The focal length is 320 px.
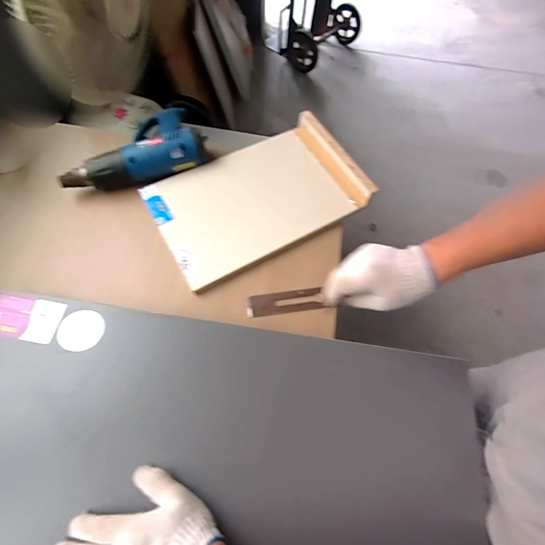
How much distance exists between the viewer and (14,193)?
2.142 feet

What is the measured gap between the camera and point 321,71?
1.949m

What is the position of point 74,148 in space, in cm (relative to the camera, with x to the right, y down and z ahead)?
(-42.7, -26.8, 69.4)

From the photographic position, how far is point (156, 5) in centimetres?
115.4

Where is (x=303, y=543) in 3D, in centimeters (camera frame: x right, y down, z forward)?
(4.0, 34.3, 40.7)

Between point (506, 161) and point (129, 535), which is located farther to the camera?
point (506, 161)

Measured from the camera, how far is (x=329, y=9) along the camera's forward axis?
1.890 metres

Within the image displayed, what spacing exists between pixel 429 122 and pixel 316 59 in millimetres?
749

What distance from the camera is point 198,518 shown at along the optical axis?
1.215ft

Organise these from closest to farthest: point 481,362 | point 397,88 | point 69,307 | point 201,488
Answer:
point 201,488 → point 69,307 → point 481,362 → point 397,88

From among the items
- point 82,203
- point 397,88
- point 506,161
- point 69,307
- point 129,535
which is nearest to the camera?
point 129,535

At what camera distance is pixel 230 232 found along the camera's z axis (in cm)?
60.2

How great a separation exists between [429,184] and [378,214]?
311 mm

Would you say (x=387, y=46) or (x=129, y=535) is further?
(x=387, y=46)

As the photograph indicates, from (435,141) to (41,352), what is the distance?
1.929 m

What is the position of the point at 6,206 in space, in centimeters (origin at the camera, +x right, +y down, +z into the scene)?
(-52.5, -13.1, 63.6)

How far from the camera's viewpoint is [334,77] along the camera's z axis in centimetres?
196.6

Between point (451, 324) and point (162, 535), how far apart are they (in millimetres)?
1423

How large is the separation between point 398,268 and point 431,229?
1.712 meters

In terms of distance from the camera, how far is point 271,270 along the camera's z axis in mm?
577

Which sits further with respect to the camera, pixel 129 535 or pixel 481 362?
pixel 481 362

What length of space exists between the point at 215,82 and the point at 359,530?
1.758 metres

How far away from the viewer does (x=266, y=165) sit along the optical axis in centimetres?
66.9
